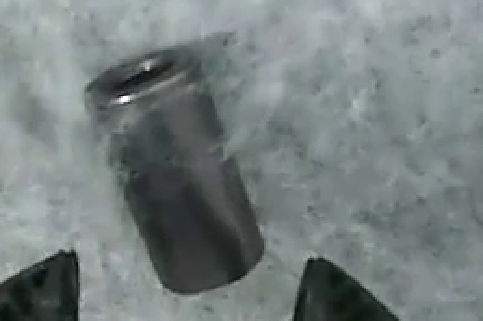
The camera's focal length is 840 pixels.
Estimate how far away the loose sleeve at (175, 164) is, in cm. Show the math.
Physical size: about 3.8 cm
Opposite edges: (153, 52), (201, 293)
Size in the image = sqrt((201 - 153)^2 + (293 - 52)^2) = 246 px
Depth = focal length * physical size / size in the image = 840 * 3.8 / 246 = 13.0 cm
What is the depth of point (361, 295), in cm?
11.7
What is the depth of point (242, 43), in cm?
13.1
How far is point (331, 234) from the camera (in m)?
0.14
